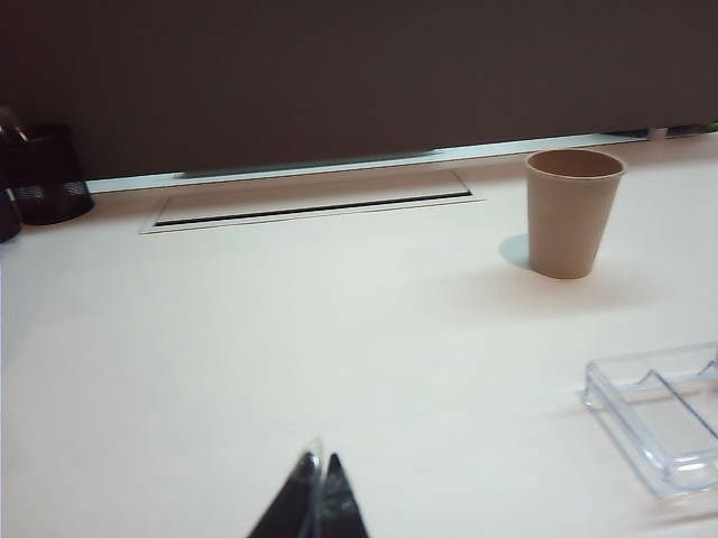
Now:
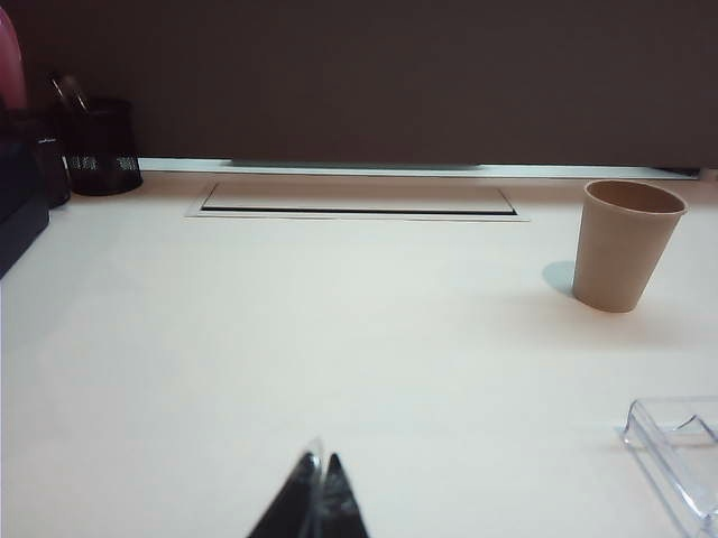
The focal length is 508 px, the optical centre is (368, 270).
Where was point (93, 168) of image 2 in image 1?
[40, 197]
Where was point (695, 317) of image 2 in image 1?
[648, 275]
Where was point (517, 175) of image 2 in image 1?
[471, 155]
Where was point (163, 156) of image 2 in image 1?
[111, 176]
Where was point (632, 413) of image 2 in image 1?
[589, 375]
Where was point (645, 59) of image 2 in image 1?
[579, 28]
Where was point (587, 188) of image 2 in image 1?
[528, 161]
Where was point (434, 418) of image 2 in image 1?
[400, 405]
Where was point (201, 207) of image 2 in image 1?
[155, 223]
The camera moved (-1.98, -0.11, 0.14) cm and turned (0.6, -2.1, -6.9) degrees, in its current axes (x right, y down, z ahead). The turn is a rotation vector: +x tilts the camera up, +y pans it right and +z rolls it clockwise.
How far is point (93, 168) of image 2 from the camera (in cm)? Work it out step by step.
Same point in image 1: (40, 197)
Lens distortion: small
With the camera's turn undone = (40, 197) rotated by (-0.6, 2.1, 6.9) degrees = (77, 167)
Disparity in x = 77 - 93 = -16 px
Pixels from centre = 77 - 368 = -291 px
Depth = (focal length * move right - pixels from centre * move ahead) / disparity = (508 * (-1.98) - (-291) * 0.14) / (-16) = (-1005.84 - (-40.74)) / (-16) = -965.1 / (-16) = 60.3 cm
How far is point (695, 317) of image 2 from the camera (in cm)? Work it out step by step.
Same point in image 1: (648, 275)
Lens distortion: small
With the camera's turn undone = (648, 275) rotated by (-0.6, 2.1, 6.9) degrees = (670, 316)
Disparity in x = 670 - 695 = -25 px
Pixels from centre = 670 - 368 = 302 px
Depth = (focal length * move right - pixels from centre * move ahead) / disparity = (508 * (-1.98) - 302 * 0.14) / (-25) = (-1005.84 - 42.28) / (-25) = -1048.12 / (-25) = 41.9 cm
